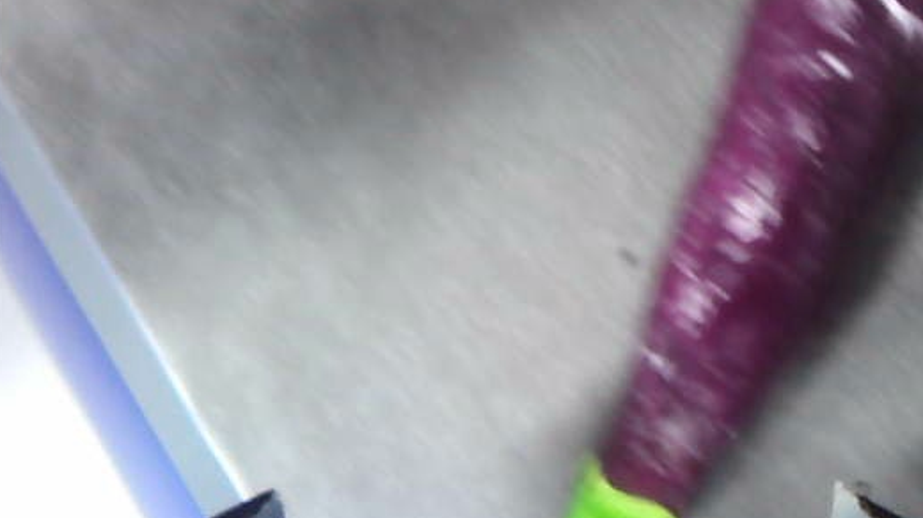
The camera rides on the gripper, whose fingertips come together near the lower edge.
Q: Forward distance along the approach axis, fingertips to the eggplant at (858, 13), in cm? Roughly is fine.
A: Approx. 3 cm.
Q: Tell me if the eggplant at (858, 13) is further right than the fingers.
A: yes
